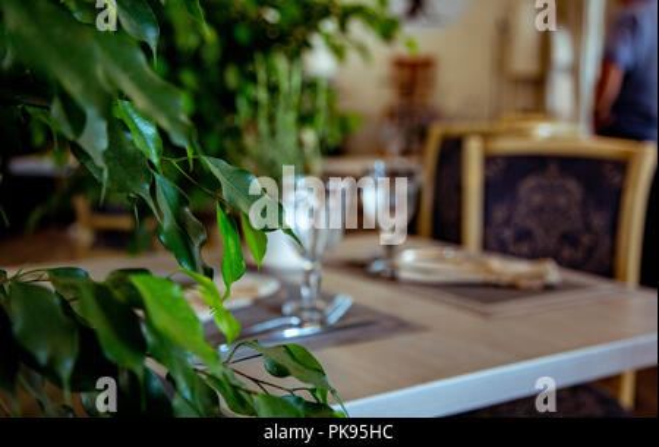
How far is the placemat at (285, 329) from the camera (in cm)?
97.9
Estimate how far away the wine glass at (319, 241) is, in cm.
104.2
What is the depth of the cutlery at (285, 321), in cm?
96.7
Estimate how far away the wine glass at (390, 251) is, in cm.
128.2
